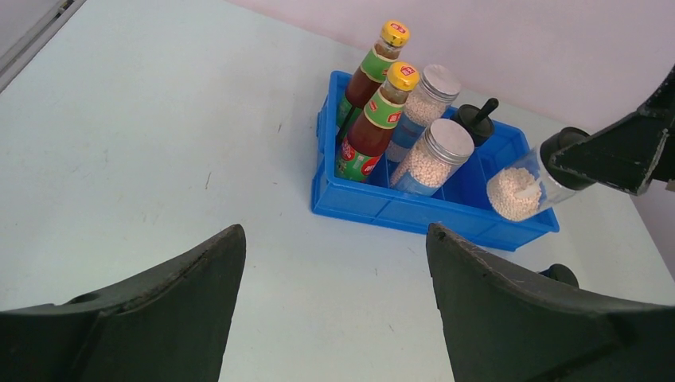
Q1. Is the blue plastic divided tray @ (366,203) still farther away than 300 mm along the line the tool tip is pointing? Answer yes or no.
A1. no

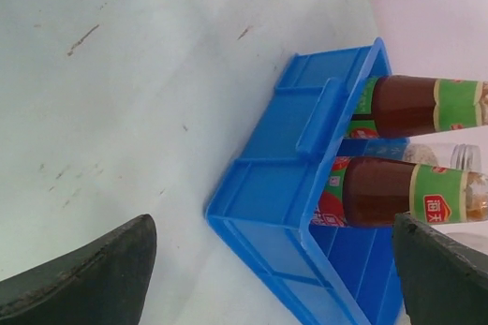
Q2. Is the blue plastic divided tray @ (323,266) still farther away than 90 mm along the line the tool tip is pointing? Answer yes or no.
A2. no

